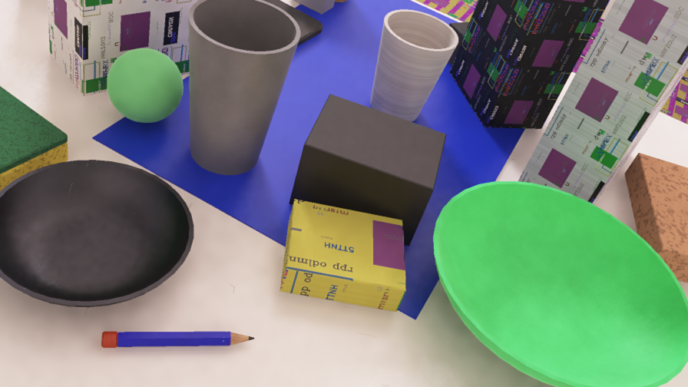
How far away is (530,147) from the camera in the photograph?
25.99 inches

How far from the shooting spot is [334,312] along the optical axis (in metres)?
0.458

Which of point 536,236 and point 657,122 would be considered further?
point 657,122

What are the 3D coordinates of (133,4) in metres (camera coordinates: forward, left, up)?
(0.533, 0.160, 0.144)

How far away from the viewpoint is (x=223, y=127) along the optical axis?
1.619 ft

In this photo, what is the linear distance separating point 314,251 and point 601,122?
9.58 inches

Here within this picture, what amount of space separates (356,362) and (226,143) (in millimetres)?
183

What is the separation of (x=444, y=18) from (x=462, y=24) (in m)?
0.087

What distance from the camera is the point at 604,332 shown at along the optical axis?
495 millimetres

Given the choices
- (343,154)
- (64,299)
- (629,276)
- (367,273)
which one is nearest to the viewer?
(64,299)

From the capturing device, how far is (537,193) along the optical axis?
21.35 inches

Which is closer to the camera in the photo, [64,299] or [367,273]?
[64,299]

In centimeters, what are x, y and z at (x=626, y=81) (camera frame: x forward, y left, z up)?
(50.4, -20.4, 8.1)

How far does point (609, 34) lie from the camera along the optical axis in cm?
49.7

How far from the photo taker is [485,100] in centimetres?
65.9

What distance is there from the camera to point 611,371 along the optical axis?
460 millimetres

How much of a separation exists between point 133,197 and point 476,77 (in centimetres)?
35.5
